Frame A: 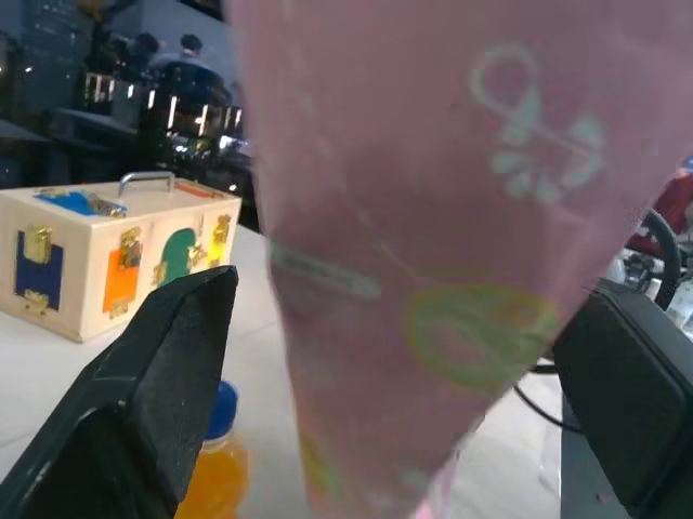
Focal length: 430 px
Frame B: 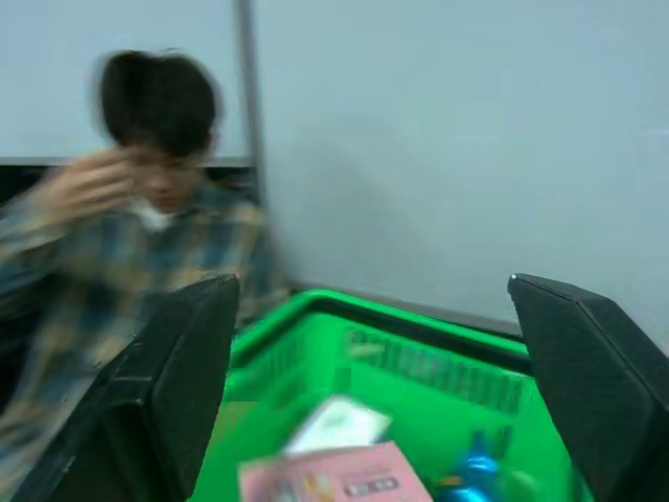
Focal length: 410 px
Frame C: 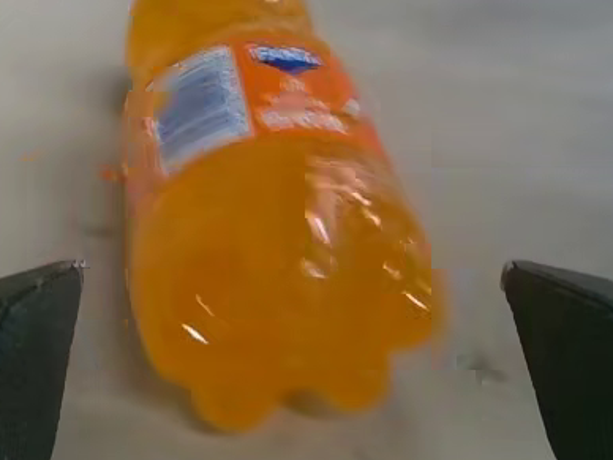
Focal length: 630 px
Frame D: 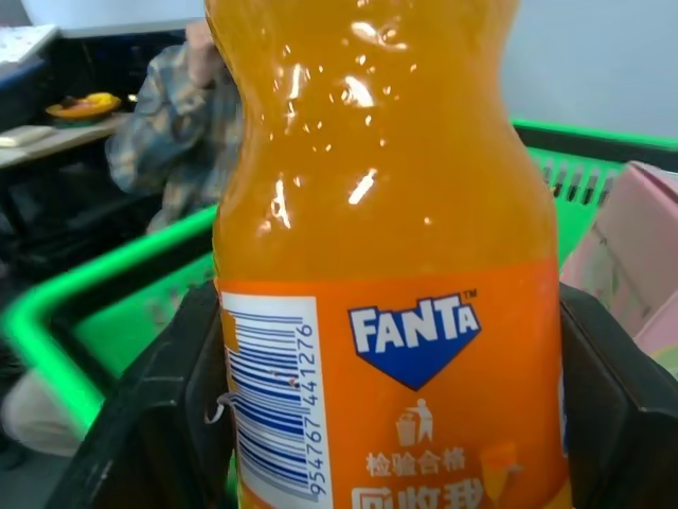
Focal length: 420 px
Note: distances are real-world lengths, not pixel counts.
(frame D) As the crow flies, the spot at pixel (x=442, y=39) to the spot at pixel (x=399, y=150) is 0.8 inches.
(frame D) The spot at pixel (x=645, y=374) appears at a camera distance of 2.5 inches.
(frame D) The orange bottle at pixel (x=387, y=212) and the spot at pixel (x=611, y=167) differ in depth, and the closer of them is the orange bottle at pixel (x=387, y=212).
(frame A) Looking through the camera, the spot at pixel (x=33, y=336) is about 16.8 inches away.
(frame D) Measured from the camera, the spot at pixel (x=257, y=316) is 2.5 inches away.
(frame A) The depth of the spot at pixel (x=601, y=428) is 2.9 inches.
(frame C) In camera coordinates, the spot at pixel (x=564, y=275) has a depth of 3.7 inches.
